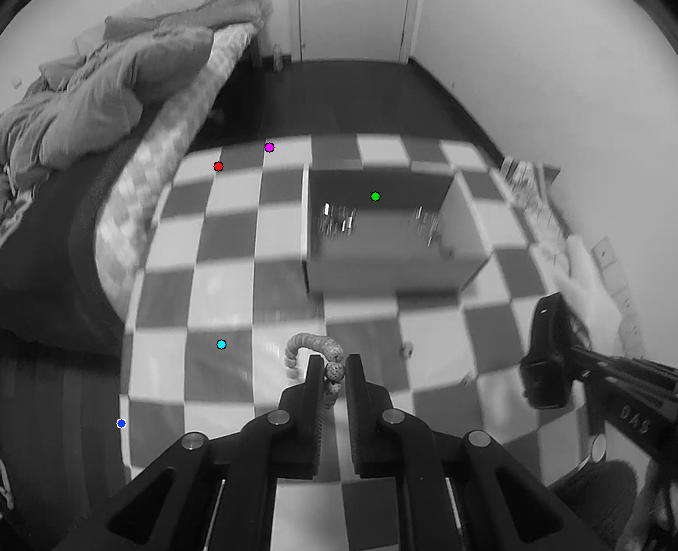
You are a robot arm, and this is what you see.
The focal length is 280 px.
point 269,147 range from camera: 416 mm
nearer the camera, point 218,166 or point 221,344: point 221,344
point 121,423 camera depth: 206 mm
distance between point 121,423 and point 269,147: 447 mm
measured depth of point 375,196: 331 mm
